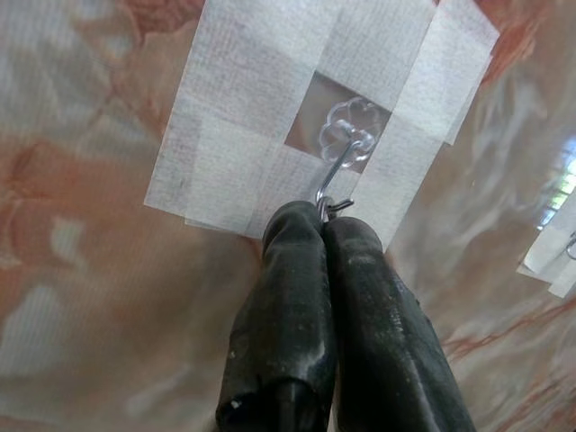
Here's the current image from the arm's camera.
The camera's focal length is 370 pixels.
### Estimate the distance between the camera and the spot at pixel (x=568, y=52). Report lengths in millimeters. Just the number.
149

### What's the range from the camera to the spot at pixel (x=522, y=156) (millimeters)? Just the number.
170

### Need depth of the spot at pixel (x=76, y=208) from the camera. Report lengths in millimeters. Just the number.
94

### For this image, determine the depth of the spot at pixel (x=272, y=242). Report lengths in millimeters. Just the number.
98

